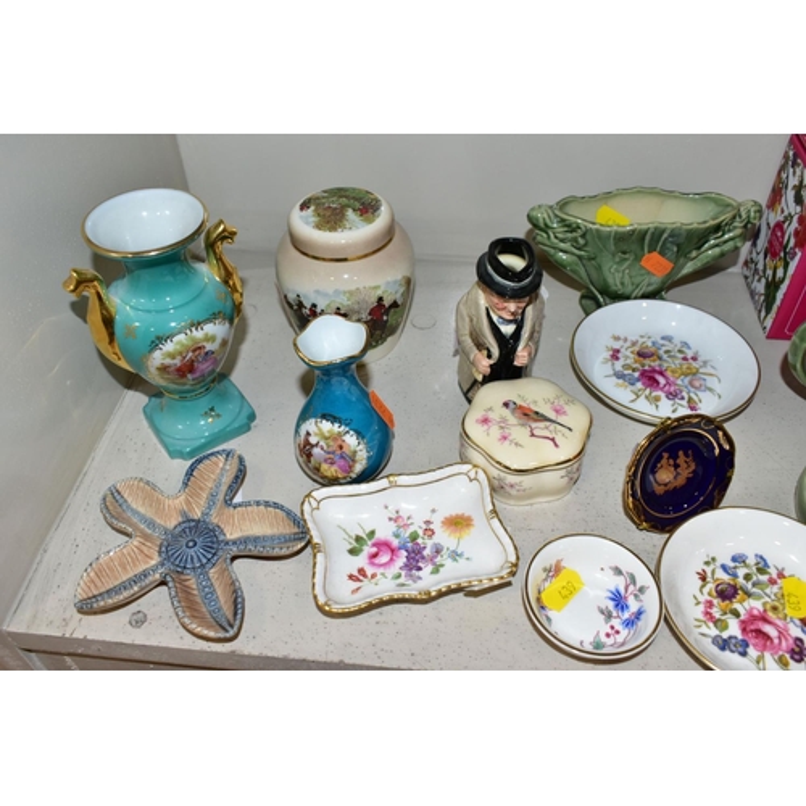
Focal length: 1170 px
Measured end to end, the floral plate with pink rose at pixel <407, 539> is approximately 10.8 cm.
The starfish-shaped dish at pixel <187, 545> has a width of 12.4 cm.
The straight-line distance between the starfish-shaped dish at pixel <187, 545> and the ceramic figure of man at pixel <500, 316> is 22.0 cm.
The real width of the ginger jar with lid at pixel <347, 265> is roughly 8.5 cm.
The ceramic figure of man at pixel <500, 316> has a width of 5.0 cm.
